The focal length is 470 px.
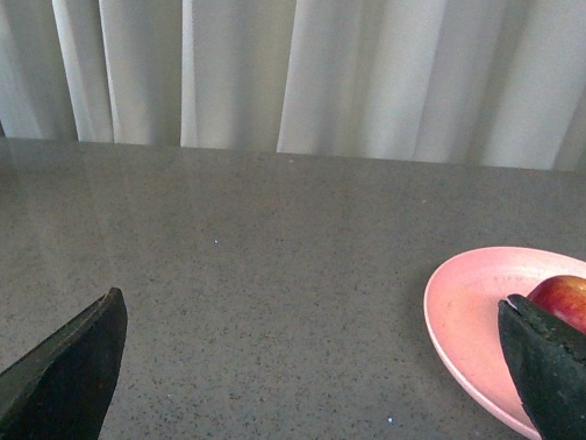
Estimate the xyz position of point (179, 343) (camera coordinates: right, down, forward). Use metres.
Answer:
(-0.099, 0.108, 0.400)

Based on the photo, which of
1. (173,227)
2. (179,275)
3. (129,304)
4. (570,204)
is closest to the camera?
(129,304)

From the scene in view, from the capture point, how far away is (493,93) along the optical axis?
67.7cm

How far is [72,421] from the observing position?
7.8cm

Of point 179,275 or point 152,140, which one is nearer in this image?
point 179,275

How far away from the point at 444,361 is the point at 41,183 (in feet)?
1.852

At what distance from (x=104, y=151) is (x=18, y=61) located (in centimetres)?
17.8

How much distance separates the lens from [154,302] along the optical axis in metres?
0.441

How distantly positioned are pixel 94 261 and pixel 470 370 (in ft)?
1.253

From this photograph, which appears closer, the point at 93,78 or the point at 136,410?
the point at 136,410

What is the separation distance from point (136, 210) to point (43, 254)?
0.124 metres

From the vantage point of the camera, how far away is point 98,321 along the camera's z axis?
8.5 cm

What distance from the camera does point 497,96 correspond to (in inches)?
26.70

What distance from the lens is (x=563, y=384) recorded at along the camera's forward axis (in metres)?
0.083

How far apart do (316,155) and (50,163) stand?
1.350 ft

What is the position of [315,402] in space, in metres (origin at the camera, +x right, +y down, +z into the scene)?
(0.017, 0.139, 0.359)

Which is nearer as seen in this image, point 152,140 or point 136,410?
point 136,410

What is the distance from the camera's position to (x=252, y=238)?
536 mm

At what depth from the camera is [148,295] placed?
44.8 centimetres

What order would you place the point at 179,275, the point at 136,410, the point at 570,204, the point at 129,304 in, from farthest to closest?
the point at 570,204 → the point at 179,275 → the point at 129,304 → the point at 136,410

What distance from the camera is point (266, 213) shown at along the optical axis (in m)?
0.581

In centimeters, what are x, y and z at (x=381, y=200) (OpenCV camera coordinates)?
(11.6, -2.5, 61.9)

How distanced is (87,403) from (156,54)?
26.15 inches
